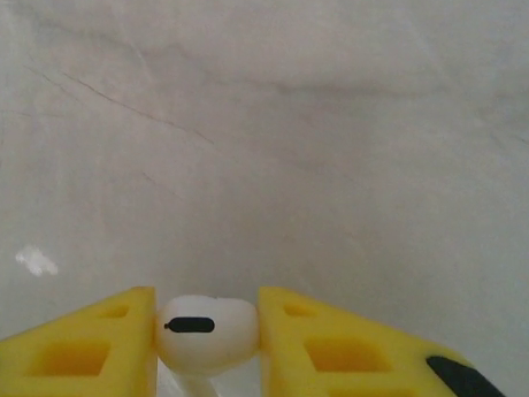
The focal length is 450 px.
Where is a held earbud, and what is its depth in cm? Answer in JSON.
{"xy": [205, 335], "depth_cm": 6.9}
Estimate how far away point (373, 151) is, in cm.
10.1
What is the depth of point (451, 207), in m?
0.10
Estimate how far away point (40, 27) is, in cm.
11.8
